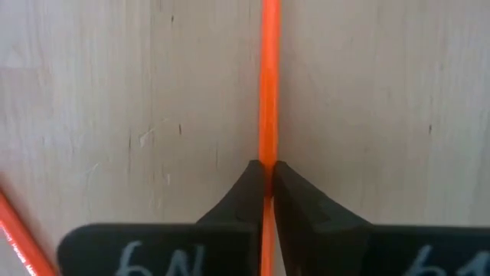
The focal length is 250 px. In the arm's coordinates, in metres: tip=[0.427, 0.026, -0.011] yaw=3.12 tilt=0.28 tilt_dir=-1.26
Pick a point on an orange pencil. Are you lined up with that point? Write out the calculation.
Orange pencil: at (29, 254)
Where the gripper would land: (268, 178)
Gap right in the picture ~ -0.111 m
Gap up in the picture ~ -0.037 m
Picture right, in the arm's axes = (cos(yaw), sin(yaw)) = (cos(3.12), sin(3.12)) = (-1.000, 0.022)
Picture up, in the arm's axes = (-sin(yaw), cos(yaw)) = (-0.022, -1.000)
Move = gap right * picture right + gap up * picture up = -0.111 * (-1.000, 0.022) + (-0.037) * (-0.022, -1.000) = (0.112, 0.035) m
New position = tip + move = (0.427, 0.026) + (0.112, 0.035) = (0.539, 0.061) m
Length of the move = sqrt(0.112**2 + 0.035**2) = 0.117 m
Lined up (within 0.02 m)? 0.117 >= 0.02, so no
